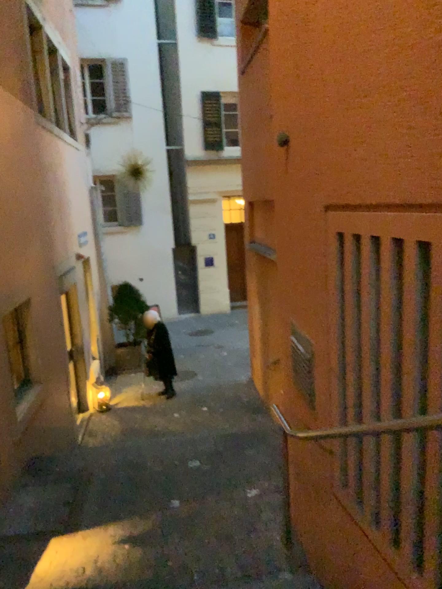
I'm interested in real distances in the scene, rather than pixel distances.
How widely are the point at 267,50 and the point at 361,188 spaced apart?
1524 mm

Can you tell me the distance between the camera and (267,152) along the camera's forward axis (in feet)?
10.1

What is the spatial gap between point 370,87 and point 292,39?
30.3 inches

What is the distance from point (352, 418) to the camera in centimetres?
204

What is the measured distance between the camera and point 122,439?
15.8ft

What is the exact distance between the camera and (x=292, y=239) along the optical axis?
99.9 inches

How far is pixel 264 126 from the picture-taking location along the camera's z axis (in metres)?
3.10

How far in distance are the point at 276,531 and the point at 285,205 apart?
2134mm

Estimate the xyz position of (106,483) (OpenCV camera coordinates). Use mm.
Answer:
(-930, 1592, 4008)

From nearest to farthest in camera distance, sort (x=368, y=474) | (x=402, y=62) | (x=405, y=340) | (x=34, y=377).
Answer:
(x=402, y=62), (x=405, y=340), (x=368, y=474), (x=34, y=377)

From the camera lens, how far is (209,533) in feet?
10.7

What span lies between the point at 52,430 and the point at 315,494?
3120mm

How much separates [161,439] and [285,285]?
2631 millimetres

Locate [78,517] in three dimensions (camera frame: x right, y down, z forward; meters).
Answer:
(-1.03, 1.66, 3.56)

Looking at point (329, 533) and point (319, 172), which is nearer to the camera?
point (319, 172)

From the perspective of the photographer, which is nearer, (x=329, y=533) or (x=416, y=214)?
(x=416, y=214)

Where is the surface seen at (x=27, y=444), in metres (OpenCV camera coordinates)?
(-1.73, 1.40, 4.42)

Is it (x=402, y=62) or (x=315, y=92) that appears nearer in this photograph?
(x=402, y=62)

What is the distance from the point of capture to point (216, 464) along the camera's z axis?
4.17m

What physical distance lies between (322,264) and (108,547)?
7.82 ft

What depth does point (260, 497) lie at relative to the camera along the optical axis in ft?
12.0

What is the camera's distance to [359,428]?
68.0 inches

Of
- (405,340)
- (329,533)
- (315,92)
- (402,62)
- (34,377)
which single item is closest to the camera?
(402,62)
